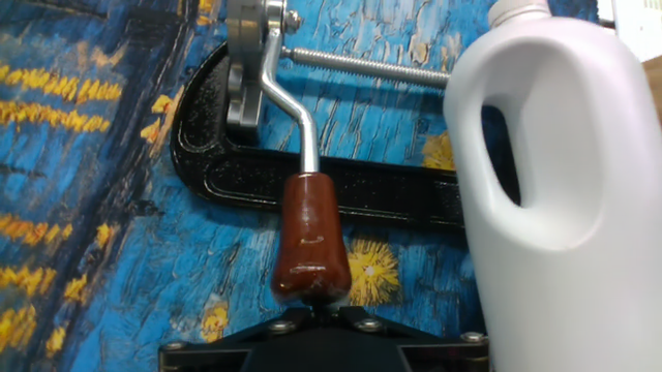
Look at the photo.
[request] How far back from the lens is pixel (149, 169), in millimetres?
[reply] 354mm
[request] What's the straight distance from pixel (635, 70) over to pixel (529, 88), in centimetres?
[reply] 6.3cm
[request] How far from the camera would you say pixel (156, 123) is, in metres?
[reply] 0.368m
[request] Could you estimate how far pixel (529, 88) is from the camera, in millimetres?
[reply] 300mm
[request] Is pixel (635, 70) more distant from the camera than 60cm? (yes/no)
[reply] no
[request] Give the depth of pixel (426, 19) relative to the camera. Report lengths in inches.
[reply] 16.7in
